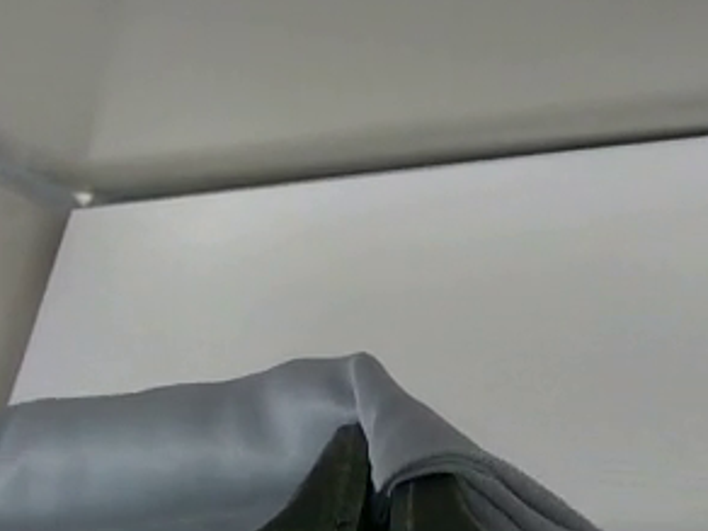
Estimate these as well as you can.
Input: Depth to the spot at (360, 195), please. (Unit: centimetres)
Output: 70.2 centimetres
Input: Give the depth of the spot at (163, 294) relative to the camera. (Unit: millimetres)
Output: 795 millimetres
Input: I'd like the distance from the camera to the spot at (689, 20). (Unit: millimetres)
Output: 458 millimetres
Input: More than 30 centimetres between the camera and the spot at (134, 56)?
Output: yes
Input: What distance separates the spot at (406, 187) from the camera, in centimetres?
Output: 67.7 centimetres
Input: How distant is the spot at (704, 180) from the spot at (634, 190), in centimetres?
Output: 4.3 centimetres
